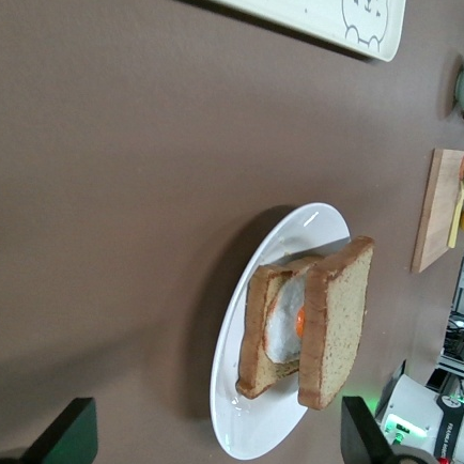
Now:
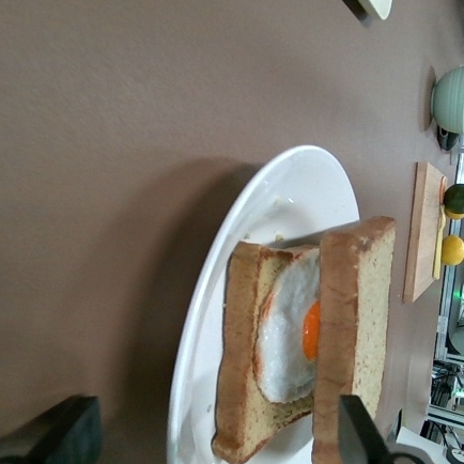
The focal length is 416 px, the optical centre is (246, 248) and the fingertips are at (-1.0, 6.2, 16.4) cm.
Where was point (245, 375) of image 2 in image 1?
[257, 347]
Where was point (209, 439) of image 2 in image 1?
[234, 382]
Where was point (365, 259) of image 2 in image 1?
[334, 283]
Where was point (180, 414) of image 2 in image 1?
[218, 367]
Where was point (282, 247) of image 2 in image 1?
[287, 263]
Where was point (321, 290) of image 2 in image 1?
[305, 301]
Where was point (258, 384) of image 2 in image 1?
[265, 352]
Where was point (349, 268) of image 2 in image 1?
[321, 292]
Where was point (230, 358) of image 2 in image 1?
[248, 336]
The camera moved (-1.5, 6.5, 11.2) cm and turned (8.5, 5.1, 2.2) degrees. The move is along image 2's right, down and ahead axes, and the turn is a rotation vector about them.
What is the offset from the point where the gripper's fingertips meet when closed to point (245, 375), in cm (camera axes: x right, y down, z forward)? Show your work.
Match in image 1: (257, 347)
Lens distortion: small
With the camera's turn undone = (257, 347) rotated by (-8.5, -5.1, -2.2) degrees = (225, 416)
Shift in y = 416 - 375 = 41 px
Pixels from centre = 416 - 248 = 168 px
Depth = (focal length * move down - pixels from centre * move ahead) / shift = (416 * 6.5 - 168 * 11.2) / 41 = (2704 - 1881.6) / 41 = 822.4 / 41 = 20.1 cm
Right of the camera = (x - centre x) * depth / focal length = (245 - 246) * 20.1 / 416 = 0.0 cm
Down from the camera = (y - centre y) * depth / focal length = (375 - 248) * 20.1 / 416 = 6.1 cm
From the fingertips = (right, down, depth) - fingertips = (0.0, 6.1, 20.1) - (-1.0, 6.2, 16.4) = (1.0, -0.1, 3.7) cm
Would closing now pinch that exact spot? no
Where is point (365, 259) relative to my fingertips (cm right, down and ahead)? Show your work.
Match in image 1: (334, 283)
Lens distortion: small
With the camera's turn undone = (334, 283) rotated by (-8.5, -5.1, -2.2) degrees = (300, 343)
Shift in y = 343 - 259 = 84 px
Pixels from centre = 343 - 248 = 95 px
Depth = (focal length * move down - pixels from centre * move ahead) / shift = (416 * 6.5 - 95 * 11.2) / 84 = (2704 - 1064) / 84 = 1640 / 84 = 19.5 cm
Right of the camera = (x - centre x) * depth / focal length = (365 - 246) * 19.5 / 416 = 5.6 cm
Down from the camera = (y - centre y) * depth / focal length = (259 - 248) * 19.5 / 416 = 0.5 cm
From the fingertips = (right, down, depth) - fingertips = (5.6, 0.5, 19.5) - (-1.0, 6.2, 16.4) = (6.6, -5.7, 3.1) cm
Would closing now pinch that exact spot? no
